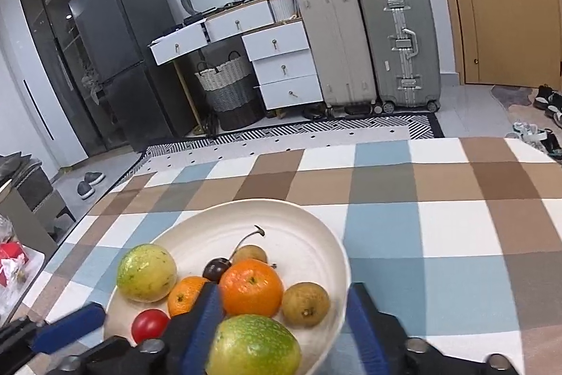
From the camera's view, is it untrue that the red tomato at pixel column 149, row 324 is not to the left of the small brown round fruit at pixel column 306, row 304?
yes
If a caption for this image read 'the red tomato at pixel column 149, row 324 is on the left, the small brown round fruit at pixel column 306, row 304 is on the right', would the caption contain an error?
no
